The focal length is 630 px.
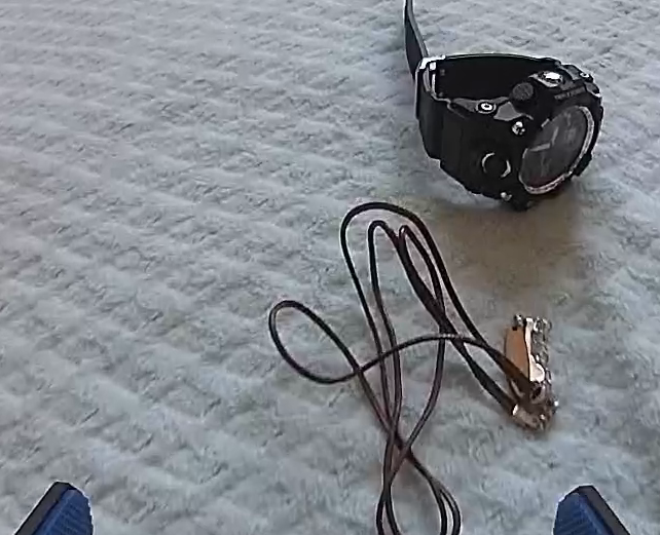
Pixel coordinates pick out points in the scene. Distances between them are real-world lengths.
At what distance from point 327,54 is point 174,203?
0.351ft

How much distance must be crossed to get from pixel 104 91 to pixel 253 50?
72 millimetres

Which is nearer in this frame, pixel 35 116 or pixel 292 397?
pixel 292 397

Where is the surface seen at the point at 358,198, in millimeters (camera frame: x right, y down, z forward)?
(10, -25, 226)

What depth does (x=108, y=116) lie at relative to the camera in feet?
0.852

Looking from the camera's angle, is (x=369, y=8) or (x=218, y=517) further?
(x=369, y=8)

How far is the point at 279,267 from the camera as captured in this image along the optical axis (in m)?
0.208

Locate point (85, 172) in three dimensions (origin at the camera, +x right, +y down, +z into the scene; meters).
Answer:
(-0.098, -0.040, 0.239)

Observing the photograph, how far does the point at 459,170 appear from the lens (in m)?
0.218

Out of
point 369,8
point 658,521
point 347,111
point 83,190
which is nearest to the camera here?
point 658,521

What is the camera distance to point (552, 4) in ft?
1.031

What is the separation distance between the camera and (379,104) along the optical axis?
0.842ft

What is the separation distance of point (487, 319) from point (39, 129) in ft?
0.671

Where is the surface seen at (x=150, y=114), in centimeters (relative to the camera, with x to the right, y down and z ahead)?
(-7.7, -6.7, 25.9)

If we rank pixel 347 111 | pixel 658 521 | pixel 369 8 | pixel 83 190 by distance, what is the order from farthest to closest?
pixel 369 8
pixel 347 111
pixel 83 190
pixel 658 521

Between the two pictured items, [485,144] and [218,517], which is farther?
[485,144]

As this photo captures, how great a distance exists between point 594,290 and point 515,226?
37 mm

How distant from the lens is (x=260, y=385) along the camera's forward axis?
0.183 metres

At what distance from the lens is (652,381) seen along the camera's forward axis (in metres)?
0.177

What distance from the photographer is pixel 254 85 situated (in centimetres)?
26.7

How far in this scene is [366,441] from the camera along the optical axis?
0.564ft

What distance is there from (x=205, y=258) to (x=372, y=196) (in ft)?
0.209

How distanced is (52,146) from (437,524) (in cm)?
21.2
